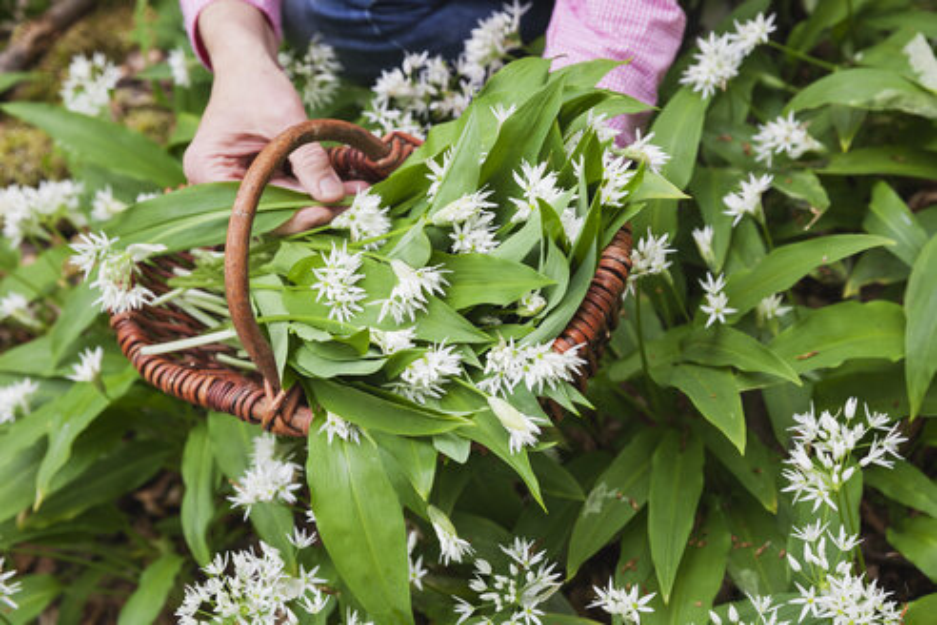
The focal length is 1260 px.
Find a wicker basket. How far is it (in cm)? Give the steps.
Pixel: (263, 383)
Endpoints: (115, 330), (629, 235)
Apparent size = sqrt((629 - 115)**2 + (330 - 235)**2) = 523 px
Real size ~ 31.8 cm
Distance from the camera = focal length * real size / apparent size = 1260 * 31.8 / 523 = 76.6 cm
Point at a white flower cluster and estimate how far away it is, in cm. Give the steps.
Pixel: (837, 450)
Endpoints: (783, 488), (888, 420)
Apparent size = sqrt((888 - 783)**2 + (488 - 420)**2) = 125 px
Real size ~ 7.1 cm
Distance from the camera = focal length * real size / apparent size = 1260 * 7.1 / 125 = 71.6 cm
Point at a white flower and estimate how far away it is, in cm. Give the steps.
Pixel: (265, 477)
Endpoints: (244, 517), (275, 439)
Apparent size = sqrt((275 - 244)**2 + (517 - 439)**2) = 84 px
Real size ~ 5.2 cm
Distance from the camera = focal length * real size / apparent size = 1260 * 5.2 / 84 = 78.0 cm
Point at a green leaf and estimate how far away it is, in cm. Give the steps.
Pixel: (793, 267)
Endpoints: (726, 294), (886, 239)
Apparent size = sqrt((886 - 726)**2 + (294 - 239)**2) = 169 px
Real size ~ 11.1 cm
Distance from the camera = focal length * real size / apparent size = 1260 * 11.1 / 169 = 82.8 cm
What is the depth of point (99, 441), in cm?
95.8
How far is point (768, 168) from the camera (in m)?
0.937
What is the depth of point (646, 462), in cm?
84.7
